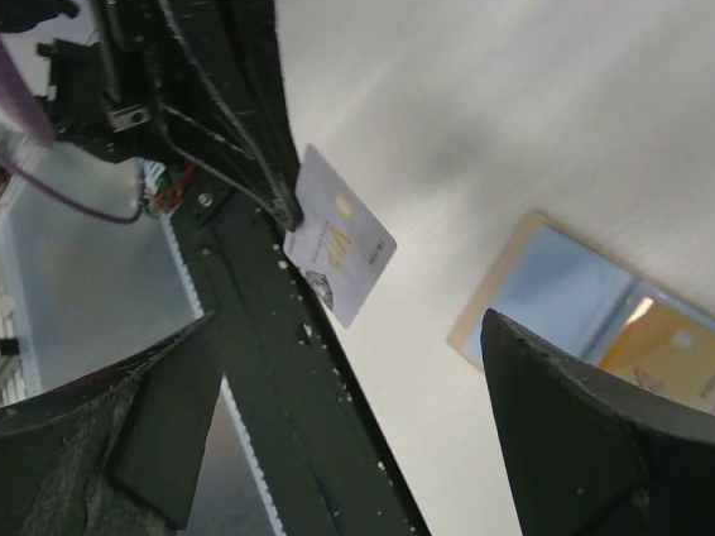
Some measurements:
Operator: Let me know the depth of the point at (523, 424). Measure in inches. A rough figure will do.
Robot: Maybe 4 in.
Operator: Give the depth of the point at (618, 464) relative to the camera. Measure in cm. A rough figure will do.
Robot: That's 7 cm.
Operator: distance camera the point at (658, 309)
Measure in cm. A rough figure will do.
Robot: Approximately 26 cm.
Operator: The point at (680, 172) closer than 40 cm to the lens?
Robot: Yes.
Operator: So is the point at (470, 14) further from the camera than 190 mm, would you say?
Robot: Yes.
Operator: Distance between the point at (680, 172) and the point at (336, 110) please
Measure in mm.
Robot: Roughly 260 mm in a straight line.
